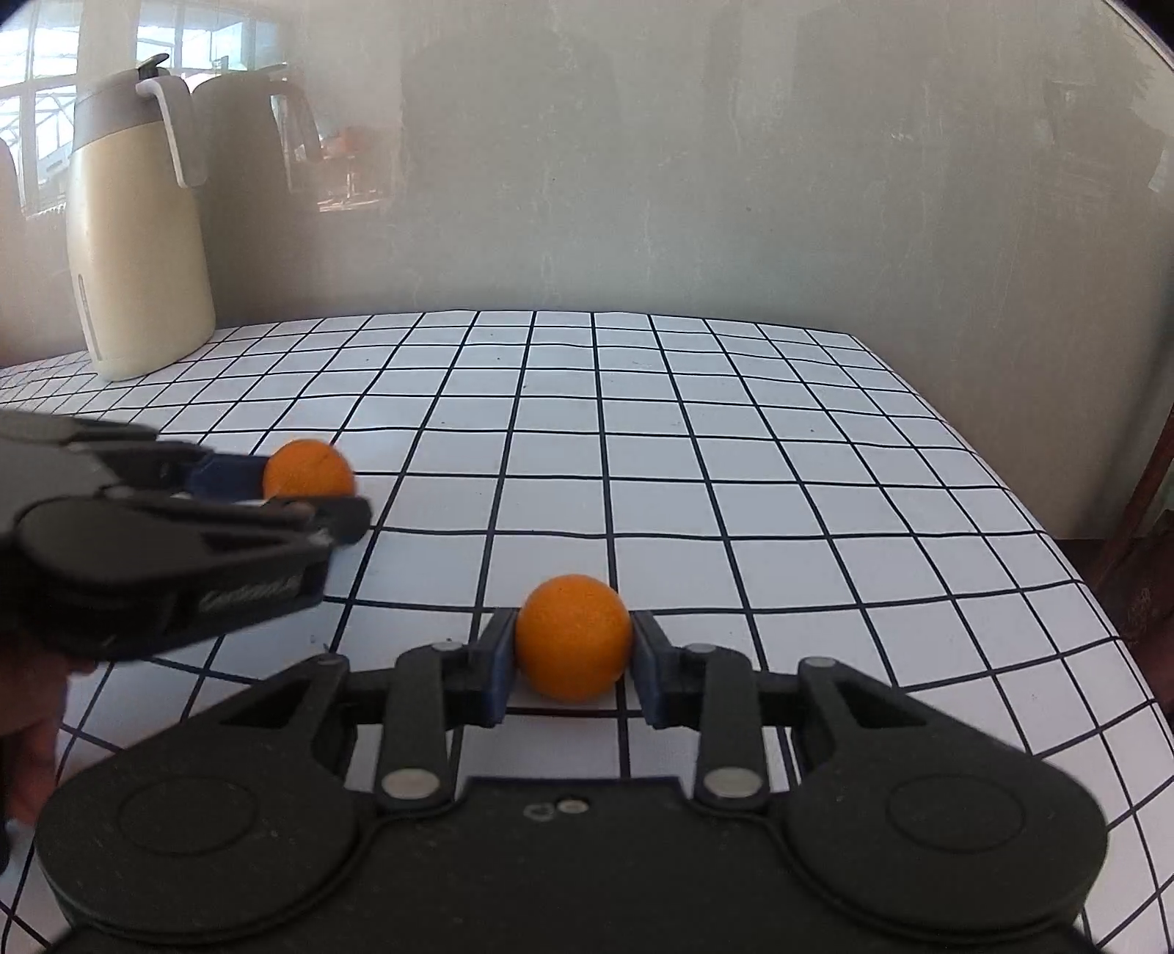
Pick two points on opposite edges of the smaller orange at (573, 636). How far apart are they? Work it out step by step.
Physical span ≈ 3.3 cm
Opposite edges: (573, 574), (573, 701)
Span in pixels = 701 − 574 = 127 px
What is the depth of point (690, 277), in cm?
45.0
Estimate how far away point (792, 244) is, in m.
0.426
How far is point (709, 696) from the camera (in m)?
0.080
